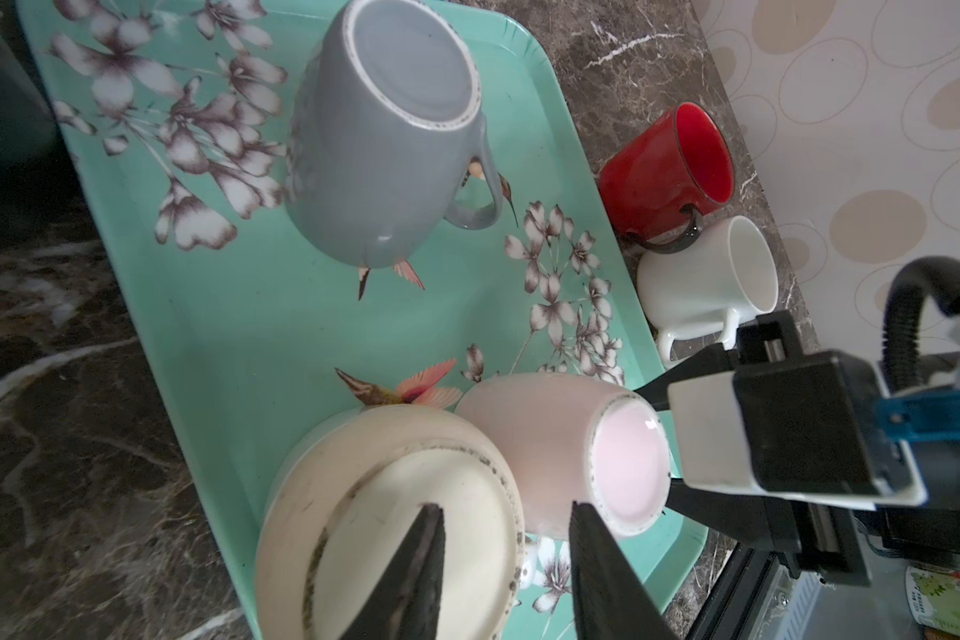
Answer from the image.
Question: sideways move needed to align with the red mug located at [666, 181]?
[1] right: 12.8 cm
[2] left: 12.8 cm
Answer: [1] right: 12.8 cm

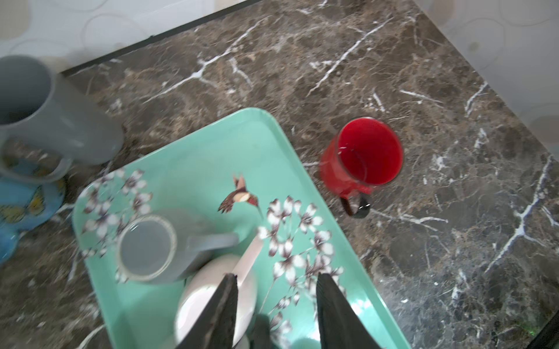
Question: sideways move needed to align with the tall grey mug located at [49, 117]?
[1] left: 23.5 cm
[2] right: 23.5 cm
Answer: [1] left: 23.5 cm

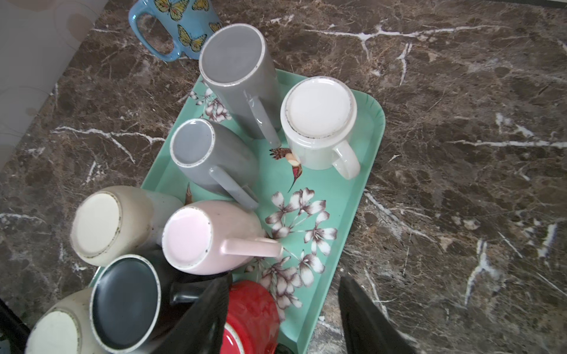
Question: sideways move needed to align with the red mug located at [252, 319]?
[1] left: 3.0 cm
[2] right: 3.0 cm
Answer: [1] left: 3.0 cm

